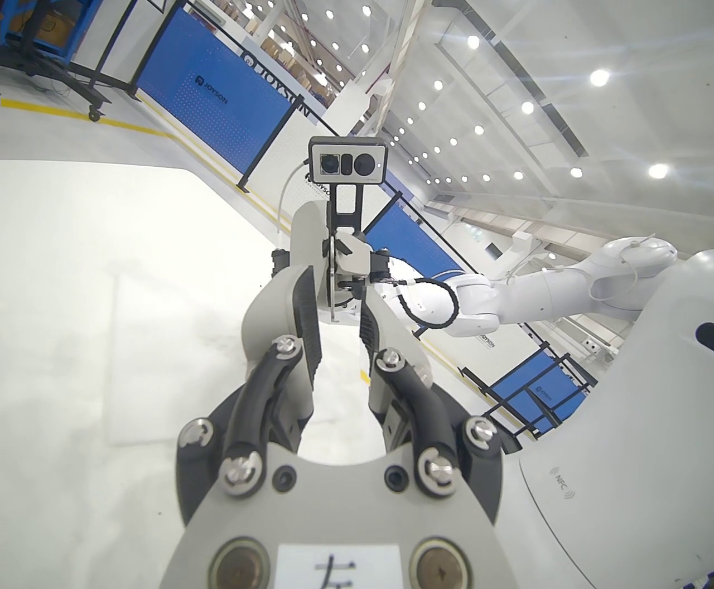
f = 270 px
1. Distance from camera to point (381,156): does it exceed 0.3 feet? Answer yes or no.
yes
2. Is the camera more than 6 feet away from point (542,34)? Answer yes or no.
yes
3. What is the Euclidean distance between point (542,34) and point (597,156)? A rough figure will do. Say it as you would aloud.
six feet
4. Tell me how far into the scene point (536,229) sits, measured from the camera. A rough figure will do. Say it as you would aloud.
eighteen feet
5. Quick one: point (564,117) nearer the lens than point (303,125)? Answer yes or no.
no
6. is the camera less than 7 feet away from point (597,156)
Answer yes or no.
no
7. Kindly provide the distance between point (381,156) and point (303,125). A rough figure will do. Say it as you would aloud.
ten feet
